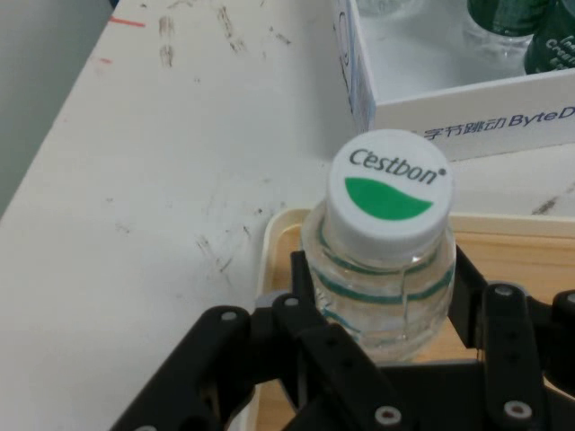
- If I'm looking through this camera, how far away is point (273, 148)? Give it in centimeters. A rough figure will do. Digits only.
= 38
- Do you think point (134, 76) or point (98, 255) is closer to the camera?
= point (98, 255)
- Where along the depth axis is point (350, 62), counting from the camera? Give it in centimeters. A rough figure will do. Digits only.
= 37
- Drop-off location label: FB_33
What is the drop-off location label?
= FB_33
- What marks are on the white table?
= It has dark scuffs and a few small red marks.
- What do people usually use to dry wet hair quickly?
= A hair dryer
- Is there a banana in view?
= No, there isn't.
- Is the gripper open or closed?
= Partly open, around a bottle
- In this image, which is closer: point (33, 86) or the bottle at (382, 279)?
= bottle at (382, 279)
